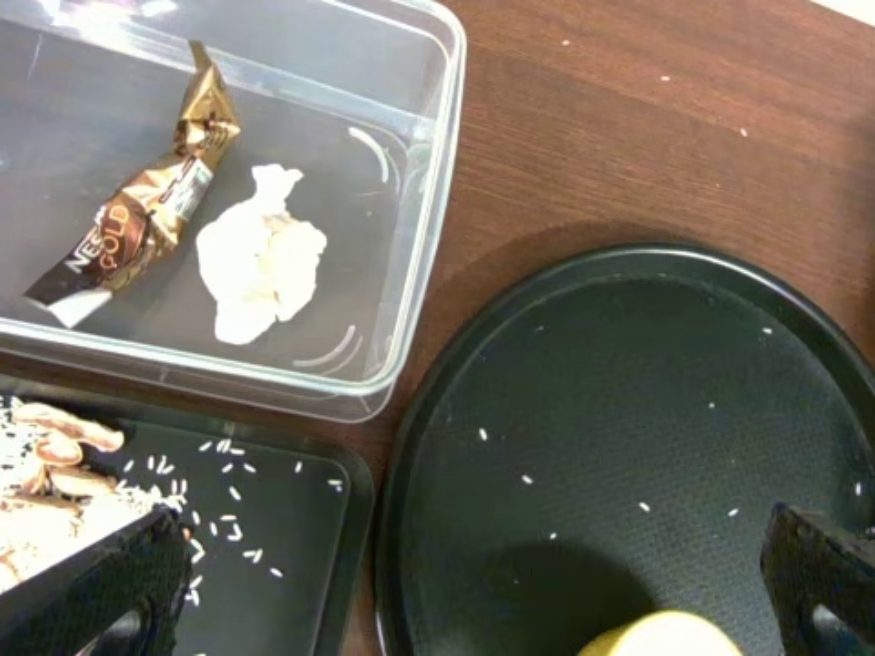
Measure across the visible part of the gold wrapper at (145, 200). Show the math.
Actual size ≈ 14.0 cm
Opposite edges: (65, 323), (223, 84)
Size in pixels = √((223 - 65)² + (323 - 84)²) = 287 px
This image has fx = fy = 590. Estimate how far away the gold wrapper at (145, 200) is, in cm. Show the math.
Distance = focal length · actual size / size in pixels = 590 · 14.0 / 287 = 28.8 cm
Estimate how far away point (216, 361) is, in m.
0.303
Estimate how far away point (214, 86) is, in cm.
29.7
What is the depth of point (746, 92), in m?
0.455
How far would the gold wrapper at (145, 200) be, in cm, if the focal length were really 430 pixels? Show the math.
Distance = focal length · actual size / size in pixels = 430 · 14.0 / 287 = 21.0 cm
